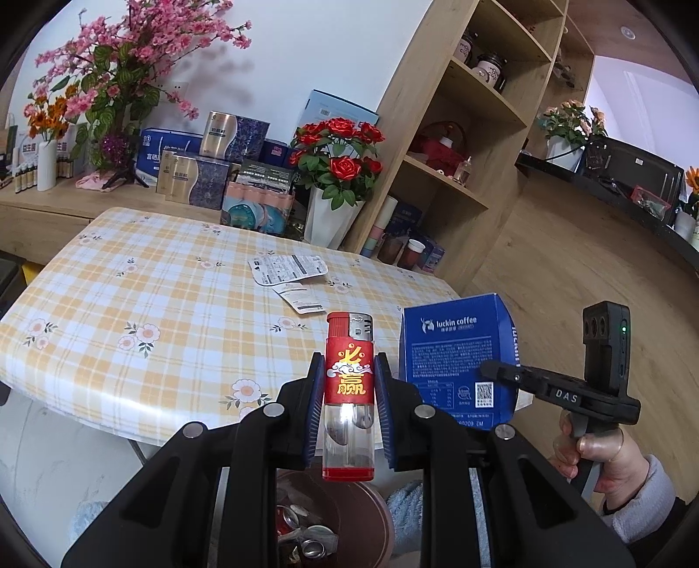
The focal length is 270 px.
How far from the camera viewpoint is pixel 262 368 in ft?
1.19

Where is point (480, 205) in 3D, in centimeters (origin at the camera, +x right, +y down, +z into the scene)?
(50.8, -32.6, 90.6)

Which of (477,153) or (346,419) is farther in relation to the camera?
(477,153)

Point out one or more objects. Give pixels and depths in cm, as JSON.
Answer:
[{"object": "upright red lighter", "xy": [349, 401], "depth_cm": 11.1}, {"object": "brown bin", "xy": [349, 515], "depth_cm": 42.6}, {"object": "table", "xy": [130, 298], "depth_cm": 34.0}, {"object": "paper scraps", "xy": [289, 270], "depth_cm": 58.4}]

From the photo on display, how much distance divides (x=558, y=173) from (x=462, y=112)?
0.55 meters

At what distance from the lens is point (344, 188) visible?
0.73m

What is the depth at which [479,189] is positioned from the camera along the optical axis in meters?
0.92

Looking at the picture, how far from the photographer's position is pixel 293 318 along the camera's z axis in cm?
48.5

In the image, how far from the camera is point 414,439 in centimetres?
7.1

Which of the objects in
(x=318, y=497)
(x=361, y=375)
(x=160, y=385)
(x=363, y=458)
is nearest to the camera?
(x=363, y=458)

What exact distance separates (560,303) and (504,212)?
1.379ft

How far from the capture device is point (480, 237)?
3.080 feet

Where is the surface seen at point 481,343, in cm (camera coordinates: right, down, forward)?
(13.7, 5.4, 24.8)

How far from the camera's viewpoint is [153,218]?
56.1 cm

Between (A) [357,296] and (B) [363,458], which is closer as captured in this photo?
(B) [363,458]

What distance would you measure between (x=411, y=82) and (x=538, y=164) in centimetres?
51.7

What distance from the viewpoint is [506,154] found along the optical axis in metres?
0.79

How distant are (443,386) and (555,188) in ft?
3.04
